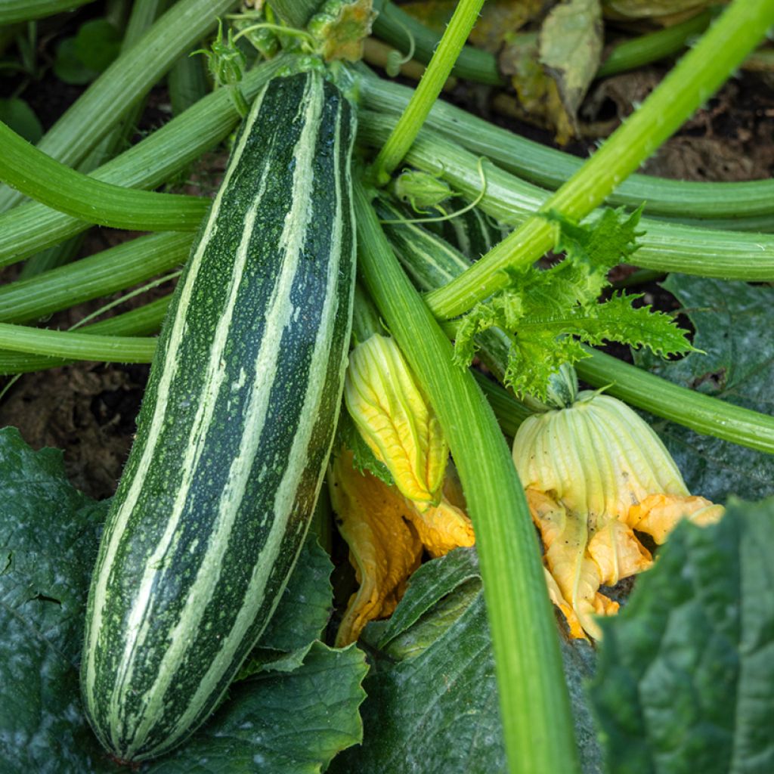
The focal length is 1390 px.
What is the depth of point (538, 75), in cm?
84.2
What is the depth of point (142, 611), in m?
0.55
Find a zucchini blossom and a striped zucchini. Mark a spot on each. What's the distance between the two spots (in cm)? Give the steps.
Zucchini blossom: at (599, 500), depth ≈ 60.5 cm
Striped zucchini: at (230, 429), depth ≈ 56.3 cm
Offset in the image plane ≈ 15.9 cm
Depth offset = 60.5 − 56.3 = 4.2 cm
Distance = √(offset in the image plane² + depth offset²) = √(15.9² + 4.2²) = 16.4 cm
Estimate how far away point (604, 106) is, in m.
0.88
